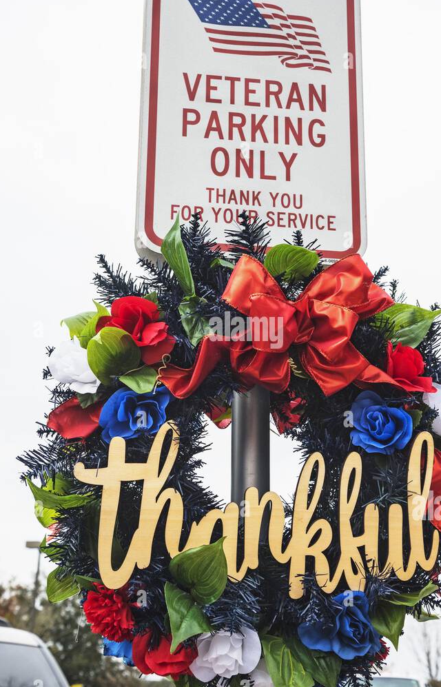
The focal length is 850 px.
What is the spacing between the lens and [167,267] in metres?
1.69

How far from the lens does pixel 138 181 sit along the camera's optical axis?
1.83m

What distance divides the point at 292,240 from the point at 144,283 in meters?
0.32

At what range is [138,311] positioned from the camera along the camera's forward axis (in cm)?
160

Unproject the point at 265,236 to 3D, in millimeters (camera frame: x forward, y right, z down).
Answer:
(1690, 89, -211)

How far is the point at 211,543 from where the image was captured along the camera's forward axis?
1448 mm

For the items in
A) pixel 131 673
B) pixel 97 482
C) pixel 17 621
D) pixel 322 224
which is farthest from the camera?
pixel 131 673

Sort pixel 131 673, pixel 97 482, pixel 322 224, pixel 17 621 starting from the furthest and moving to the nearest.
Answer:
pixel 131 673 → pixel 17 621 → pixel 322 224 → pixel 97 482

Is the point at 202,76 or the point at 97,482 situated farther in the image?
the point at 202,76

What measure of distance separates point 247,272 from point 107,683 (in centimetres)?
4030

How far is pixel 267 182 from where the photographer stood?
74.0 inches

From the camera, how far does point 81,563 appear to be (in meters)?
1.50

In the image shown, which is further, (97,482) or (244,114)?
(244,114)

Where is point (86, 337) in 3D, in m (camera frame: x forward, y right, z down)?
(1.65, -0.26, -0.01)

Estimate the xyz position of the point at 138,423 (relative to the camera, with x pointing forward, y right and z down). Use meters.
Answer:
(1.52, -0.15, 0.14)

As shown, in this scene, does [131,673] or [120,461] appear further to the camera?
[131,673]

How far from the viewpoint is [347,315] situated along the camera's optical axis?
1.54m

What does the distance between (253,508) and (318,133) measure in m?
0.91

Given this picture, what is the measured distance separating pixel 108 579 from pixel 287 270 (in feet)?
2.15

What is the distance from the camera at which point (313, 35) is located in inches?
79.1

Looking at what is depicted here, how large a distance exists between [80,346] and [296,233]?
472mm

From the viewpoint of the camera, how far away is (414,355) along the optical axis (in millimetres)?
1596

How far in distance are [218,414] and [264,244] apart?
0.38m
